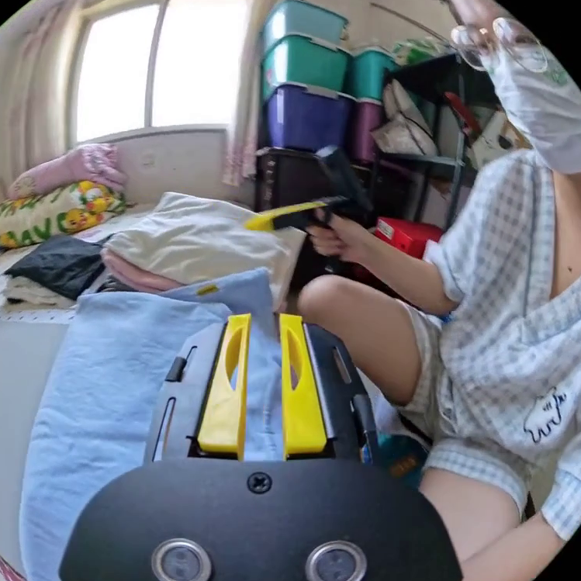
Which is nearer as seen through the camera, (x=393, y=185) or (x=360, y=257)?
(x=360, y=257)

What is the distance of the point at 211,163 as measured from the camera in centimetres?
138.5

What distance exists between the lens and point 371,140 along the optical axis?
98.2 centimetres

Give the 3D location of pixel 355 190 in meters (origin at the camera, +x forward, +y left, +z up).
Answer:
(0.315, -0.103, 0.155)

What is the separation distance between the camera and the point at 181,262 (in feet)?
1.318

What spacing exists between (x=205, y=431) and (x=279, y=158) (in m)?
1.161

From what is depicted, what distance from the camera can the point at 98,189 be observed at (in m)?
0.923

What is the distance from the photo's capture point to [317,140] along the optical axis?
103.4cm

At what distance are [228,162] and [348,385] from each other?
1.606 meters

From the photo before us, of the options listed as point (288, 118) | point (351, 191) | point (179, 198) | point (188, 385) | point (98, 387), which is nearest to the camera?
point (188, 385)

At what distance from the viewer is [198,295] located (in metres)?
0.374

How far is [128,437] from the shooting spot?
16.4 centimetres

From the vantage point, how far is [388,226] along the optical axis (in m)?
0.950

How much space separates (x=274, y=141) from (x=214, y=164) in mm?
524

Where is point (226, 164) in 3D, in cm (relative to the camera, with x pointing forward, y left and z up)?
(136.1, 42.8, 89.6)

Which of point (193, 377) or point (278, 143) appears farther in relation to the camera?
point (278, 143)

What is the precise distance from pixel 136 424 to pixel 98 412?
0.188ft

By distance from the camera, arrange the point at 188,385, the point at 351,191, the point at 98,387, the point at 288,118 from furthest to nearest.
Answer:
the point at 288,118 → the point at 351,191 → the point at 98,387 → the point at 188,385

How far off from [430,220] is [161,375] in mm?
1482

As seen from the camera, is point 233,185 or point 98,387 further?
point 233,185

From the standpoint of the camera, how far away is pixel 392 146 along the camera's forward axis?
34.76 inches

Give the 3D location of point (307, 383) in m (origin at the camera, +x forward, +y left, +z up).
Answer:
(0.079, -0.007, -0.036)

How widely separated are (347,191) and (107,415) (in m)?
0.455
